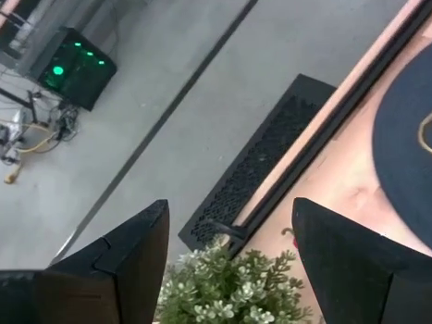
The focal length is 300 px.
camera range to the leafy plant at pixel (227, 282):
309 millimeters
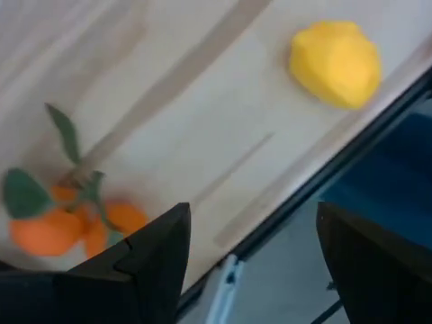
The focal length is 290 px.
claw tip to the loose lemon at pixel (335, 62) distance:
117 millimeters
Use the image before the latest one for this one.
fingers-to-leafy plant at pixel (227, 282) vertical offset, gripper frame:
168 millimeters down
